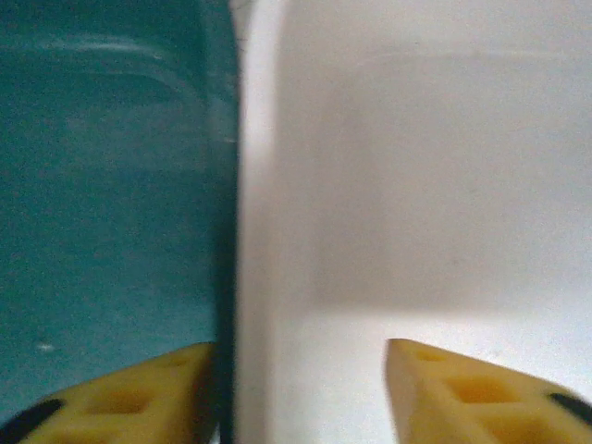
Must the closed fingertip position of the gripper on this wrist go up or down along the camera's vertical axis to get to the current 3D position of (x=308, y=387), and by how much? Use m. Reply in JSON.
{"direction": "down", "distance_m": 0.023}

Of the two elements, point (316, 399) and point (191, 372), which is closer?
point (191, 372)

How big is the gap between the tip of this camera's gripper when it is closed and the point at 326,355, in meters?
0.037

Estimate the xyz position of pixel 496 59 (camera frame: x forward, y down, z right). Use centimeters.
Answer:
(12.7, -5.8, 7.0)

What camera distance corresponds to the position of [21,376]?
0.438 feet

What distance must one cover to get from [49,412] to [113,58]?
0.420 feet

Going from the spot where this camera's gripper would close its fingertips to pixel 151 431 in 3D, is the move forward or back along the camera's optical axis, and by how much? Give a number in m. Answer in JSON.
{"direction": "back", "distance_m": 0.038}

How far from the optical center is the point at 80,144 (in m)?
0.140

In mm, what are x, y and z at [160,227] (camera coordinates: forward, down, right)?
(139, 2, -53)

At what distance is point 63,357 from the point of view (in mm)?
135

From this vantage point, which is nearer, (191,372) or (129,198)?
(191,372)

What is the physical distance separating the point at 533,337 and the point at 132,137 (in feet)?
0.546

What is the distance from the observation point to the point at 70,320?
5.36 inches

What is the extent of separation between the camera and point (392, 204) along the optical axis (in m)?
0.127

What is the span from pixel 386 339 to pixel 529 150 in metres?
0.085

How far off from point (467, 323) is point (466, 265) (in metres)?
0.021

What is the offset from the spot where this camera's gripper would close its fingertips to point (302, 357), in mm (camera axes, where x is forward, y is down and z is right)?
(34, 12, 0)

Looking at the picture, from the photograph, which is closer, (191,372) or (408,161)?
(191,372)

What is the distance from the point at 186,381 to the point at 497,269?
0.361ft

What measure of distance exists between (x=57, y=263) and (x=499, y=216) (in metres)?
0.166

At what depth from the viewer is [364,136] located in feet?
0.413

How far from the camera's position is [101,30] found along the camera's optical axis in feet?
0.445

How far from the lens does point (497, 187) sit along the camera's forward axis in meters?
0.127

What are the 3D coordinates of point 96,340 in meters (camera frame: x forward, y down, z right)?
(0.135, 0.045, -0.076)

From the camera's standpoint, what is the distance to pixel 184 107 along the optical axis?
139mm
